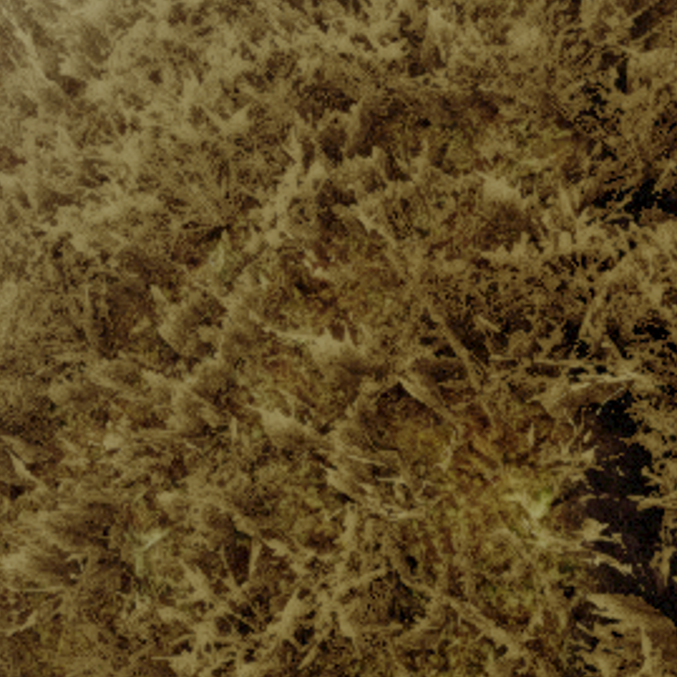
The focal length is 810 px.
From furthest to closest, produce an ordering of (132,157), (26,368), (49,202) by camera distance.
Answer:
(49,202) → (26,368) → (132,157)

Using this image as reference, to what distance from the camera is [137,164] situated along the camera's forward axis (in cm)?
305

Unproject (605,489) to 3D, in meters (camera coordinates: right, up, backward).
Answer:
(0.80, -0.46, -2.87)

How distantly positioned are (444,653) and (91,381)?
158cm

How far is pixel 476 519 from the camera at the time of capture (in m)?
2.93

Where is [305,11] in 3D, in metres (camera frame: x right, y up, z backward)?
(-0.17, 1.57, -3.76)

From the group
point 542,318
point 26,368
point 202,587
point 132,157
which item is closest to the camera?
point 202,587

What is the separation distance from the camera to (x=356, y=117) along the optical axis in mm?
3309

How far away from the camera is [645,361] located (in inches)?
108

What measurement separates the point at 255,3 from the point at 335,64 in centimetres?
78

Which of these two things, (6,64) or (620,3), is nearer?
(620,3)

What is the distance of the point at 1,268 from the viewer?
348 cm

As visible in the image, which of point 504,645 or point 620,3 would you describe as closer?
point 504,645

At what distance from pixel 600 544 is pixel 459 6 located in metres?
2.12

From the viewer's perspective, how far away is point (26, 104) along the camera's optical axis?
4094 mm

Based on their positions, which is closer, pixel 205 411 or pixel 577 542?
pixel 577 542

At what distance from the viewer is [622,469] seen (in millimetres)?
2869

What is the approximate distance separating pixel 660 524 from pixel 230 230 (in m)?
1.92

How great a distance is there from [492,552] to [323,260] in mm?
1251

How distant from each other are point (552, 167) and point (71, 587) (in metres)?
2.37

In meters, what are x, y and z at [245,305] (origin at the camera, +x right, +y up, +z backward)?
(-0.38, 0.14, -3.15)

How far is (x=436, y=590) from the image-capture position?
8.82 feet

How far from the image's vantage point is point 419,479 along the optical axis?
3.02 m
